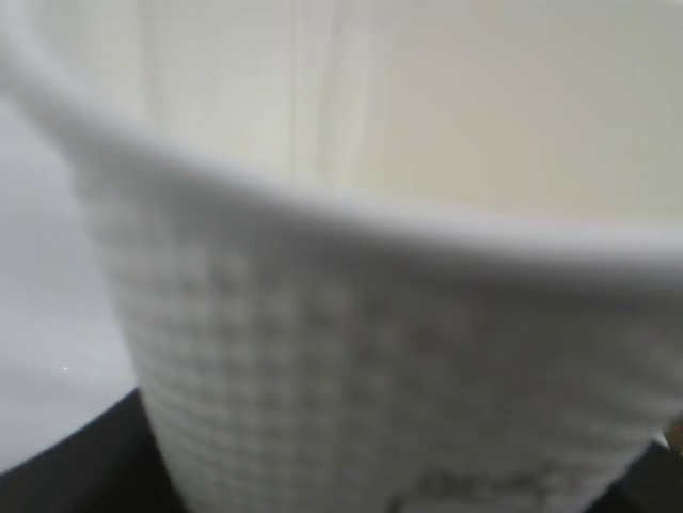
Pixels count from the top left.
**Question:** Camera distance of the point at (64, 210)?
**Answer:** 31.4 centimeters, roughly.

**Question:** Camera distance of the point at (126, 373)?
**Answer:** 22.8 centimeters, roughly.

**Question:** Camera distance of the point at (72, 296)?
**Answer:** 25.4 centimeters, roughly.

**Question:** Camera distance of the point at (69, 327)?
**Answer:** 23.9 centimeters, roughly.

